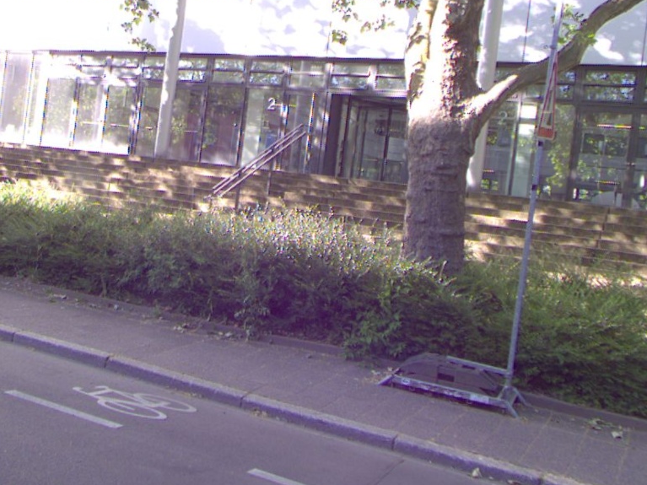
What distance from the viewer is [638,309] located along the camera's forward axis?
8.90 metres

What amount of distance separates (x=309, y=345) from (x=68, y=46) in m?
20.3

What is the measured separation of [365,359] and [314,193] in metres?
9.38

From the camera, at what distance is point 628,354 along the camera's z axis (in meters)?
7.88

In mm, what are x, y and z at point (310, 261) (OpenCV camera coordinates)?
(-164, 193, 8920)

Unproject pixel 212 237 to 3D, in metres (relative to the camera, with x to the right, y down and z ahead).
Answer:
(-1.35, -0.06, 10.00)

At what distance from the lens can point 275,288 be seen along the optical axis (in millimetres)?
8916

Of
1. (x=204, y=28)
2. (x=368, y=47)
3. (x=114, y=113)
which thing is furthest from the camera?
(x=114, y=113)

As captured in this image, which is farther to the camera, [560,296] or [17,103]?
[17,103]

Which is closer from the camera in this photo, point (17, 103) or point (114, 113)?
point (114, 113)

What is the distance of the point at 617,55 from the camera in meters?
20.0

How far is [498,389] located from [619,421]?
106cm

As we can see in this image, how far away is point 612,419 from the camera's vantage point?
7709 millimetres

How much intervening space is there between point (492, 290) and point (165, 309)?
11.6ft

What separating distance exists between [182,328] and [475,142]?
363 centimetres

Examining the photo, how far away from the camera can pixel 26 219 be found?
10.7m

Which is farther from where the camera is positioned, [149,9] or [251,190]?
[251,190]

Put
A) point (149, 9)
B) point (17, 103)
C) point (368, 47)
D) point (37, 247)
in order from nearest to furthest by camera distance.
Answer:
point (37, 247)
point (149, 9)
point (368, 47)
point (17, 103)

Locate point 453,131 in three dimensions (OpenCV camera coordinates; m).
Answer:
(1.29, -1.11, 8.87)

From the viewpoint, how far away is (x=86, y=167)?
19.8 metres

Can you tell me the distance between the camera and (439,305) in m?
8.30

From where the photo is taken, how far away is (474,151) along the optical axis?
9.00 metres

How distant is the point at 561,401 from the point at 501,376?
1.73 ft
